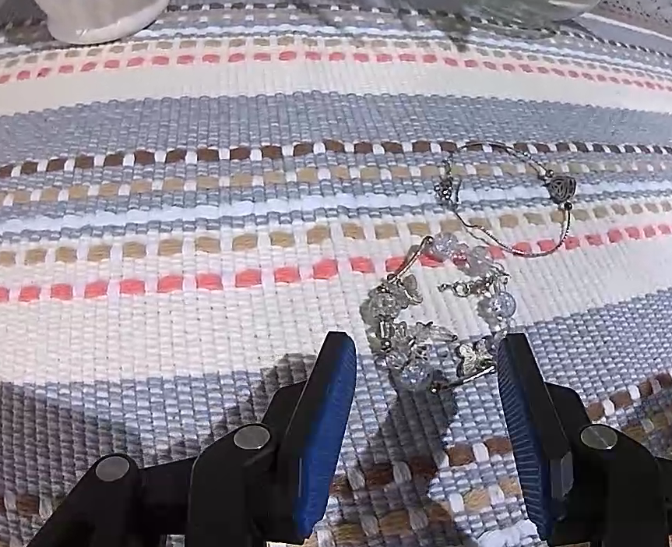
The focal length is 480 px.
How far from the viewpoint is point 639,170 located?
0.218 meters

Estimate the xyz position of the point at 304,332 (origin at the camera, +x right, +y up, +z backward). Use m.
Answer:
(-0.010, -0.018, -0.150)

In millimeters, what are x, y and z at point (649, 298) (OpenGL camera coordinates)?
(131, -14, -172)

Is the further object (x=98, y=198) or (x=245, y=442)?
(x=98, y=198)

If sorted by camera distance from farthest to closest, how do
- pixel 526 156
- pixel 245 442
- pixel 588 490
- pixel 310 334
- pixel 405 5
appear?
pixel 405 5 → pixel 526 156 → pixel 310 334 → pixel 245 442 → pixel 588 490

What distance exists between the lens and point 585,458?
0.071m

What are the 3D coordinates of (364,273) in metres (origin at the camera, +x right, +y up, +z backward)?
(0.010, 0.000, -0.163)

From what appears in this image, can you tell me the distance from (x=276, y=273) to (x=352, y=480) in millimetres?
70

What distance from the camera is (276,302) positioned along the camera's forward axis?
15.4cm

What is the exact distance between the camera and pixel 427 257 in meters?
0.170

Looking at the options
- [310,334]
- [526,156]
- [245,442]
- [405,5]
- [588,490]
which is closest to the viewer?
[588,490]

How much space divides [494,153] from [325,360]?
0.139m

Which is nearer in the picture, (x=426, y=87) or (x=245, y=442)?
(x=245, y=442)

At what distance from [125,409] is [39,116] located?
14.2 cm

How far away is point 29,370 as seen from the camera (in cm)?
12.8

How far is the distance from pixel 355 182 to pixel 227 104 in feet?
0.231

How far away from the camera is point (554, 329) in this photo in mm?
159

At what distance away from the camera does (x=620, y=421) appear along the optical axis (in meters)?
0.141

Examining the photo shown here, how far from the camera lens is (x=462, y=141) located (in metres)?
0.207

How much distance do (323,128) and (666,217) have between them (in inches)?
6.98

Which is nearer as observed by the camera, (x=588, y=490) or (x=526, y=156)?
(x=588, y=490)

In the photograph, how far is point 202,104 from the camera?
19.8cm

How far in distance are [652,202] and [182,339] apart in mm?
225
